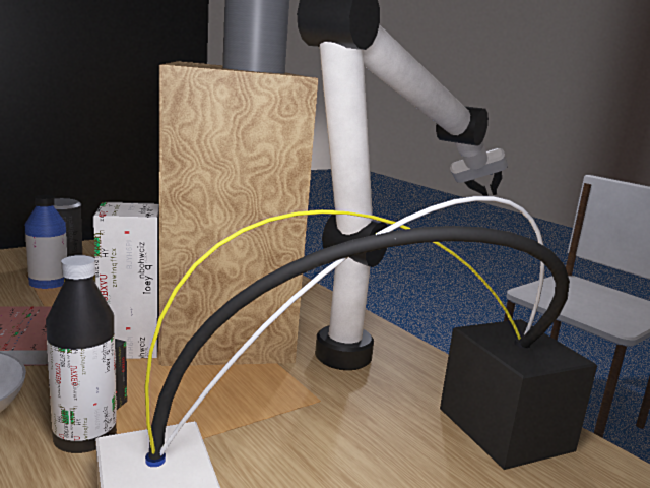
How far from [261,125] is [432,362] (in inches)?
16.36

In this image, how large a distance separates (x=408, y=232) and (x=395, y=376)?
0.380 meters

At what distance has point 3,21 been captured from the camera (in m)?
1.096

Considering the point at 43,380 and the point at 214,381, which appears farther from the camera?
the point at 43,380

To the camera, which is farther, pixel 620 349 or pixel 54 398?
pixel 620 349

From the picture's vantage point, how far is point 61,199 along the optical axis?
1.051 meters

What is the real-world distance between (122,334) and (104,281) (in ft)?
0.257

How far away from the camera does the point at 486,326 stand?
69.5 cm

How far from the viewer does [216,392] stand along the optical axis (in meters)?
0.711

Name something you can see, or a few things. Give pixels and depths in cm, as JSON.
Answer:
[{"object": "mug", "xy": [256, 35], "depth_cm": 77.1}, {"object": "bottle", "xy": [45, 244], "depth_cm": 94.6}, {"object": "box", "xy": [130, 270], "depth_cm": 73.5}]

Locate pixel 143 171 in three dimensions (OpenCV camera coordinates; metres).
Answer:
(-0.423, -0.169, 1.348)

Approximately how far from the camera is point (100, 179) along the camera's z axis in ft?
4.235

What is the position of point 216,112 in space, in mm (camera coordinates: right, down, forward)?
(-127, -154, 678)

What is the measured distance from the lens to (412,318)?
2.858m

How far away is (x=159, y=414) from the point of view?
1.648 feet

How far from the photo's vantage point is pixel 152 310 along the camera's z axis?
2.485 feet

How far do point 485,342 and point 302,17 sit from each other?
0.411m
